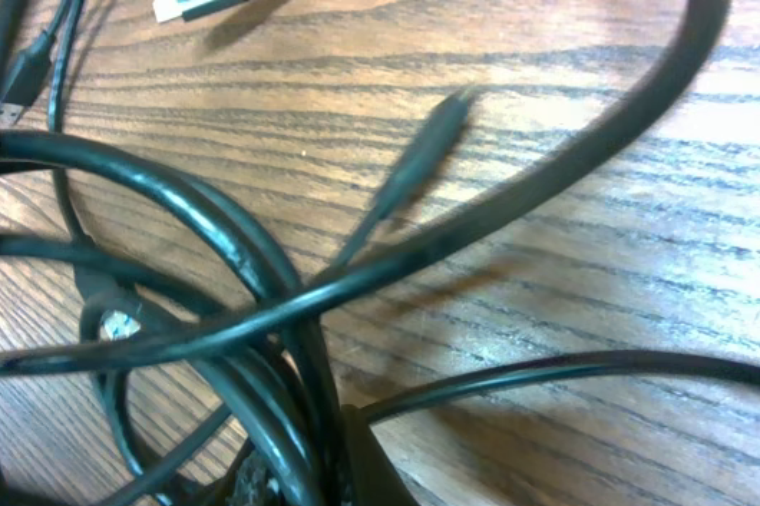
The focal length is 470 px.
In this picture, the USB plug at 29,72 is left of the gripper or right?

left

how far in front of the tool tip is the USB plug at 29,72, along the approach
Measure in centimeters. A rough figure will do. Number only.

15

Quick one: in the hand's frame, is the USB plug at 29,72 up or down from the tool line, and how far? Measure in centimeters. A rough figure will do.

up by 6

